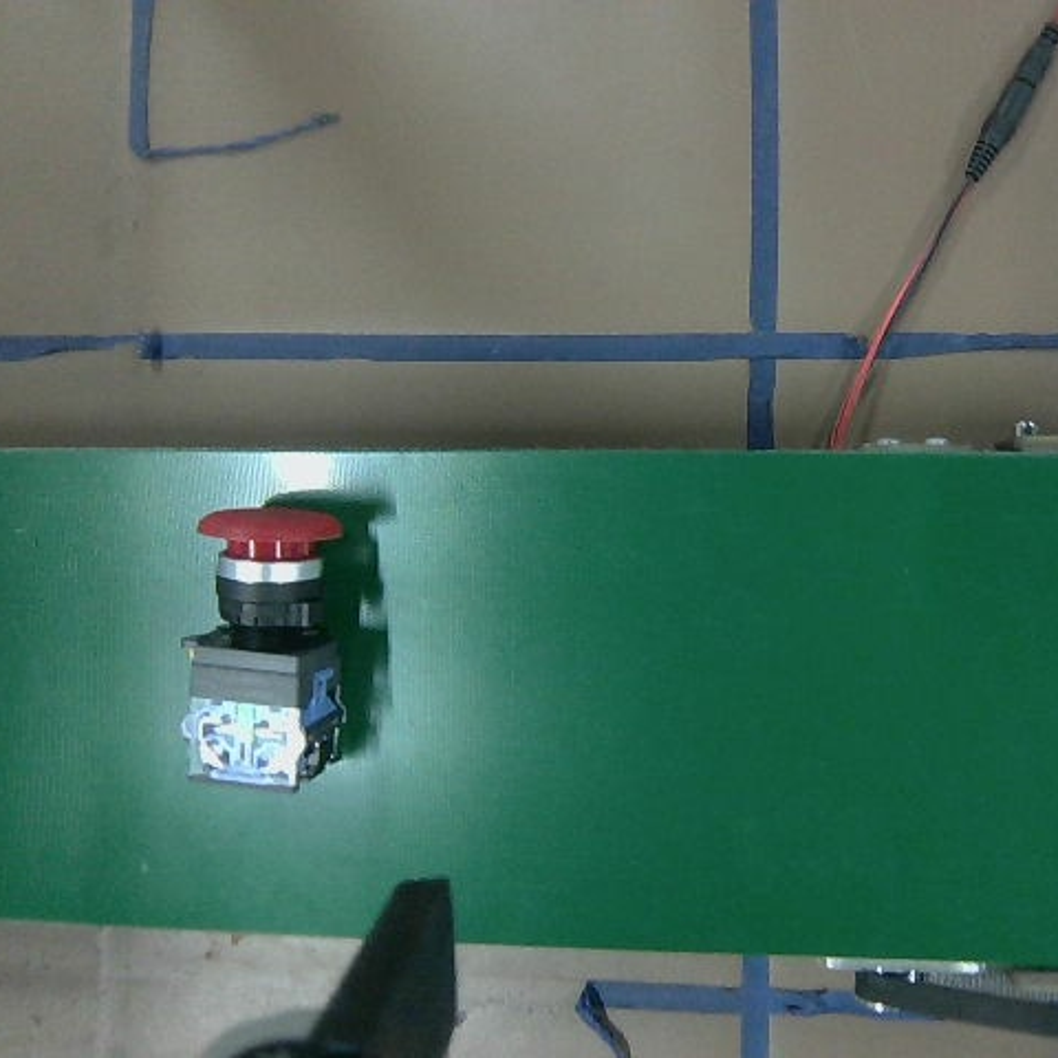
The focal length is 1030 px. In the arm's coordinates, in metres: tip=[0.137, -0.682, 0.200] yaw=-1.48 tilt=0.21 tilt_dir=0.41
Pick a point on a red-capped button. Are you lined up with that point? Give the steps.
Red-capped button: pixel (265, 534)
Where the gripper would land: (760, 774)
Gap right in the image ≈ -0.135 m
Gap up in the image ≈ 0.070 m
Image right, in the arm's axes = (cos(yaw), sin(yaw)) = (cos(-1.48), sin(-1.48)) = (0.091, -0.996)
Image up, in the arm's axes = (-sin(yaw), cos(yaw)) = (0.996, 0.091)
Move = gap right × image right + gap up × image up = -0.135 × (0.091, -0.996) + 0.070 × (0.996, 0.091) = (0.057, 0.141) m
Target = tip + move = (0.137, -0.682) + (0.057, 0.141) = (0.194, -0.541) m
Length of the move = √(0.057² + 0.141²) = 0.152 m
Lined up (within 0.02 m)? 0.152 ≥ 0.02, so no
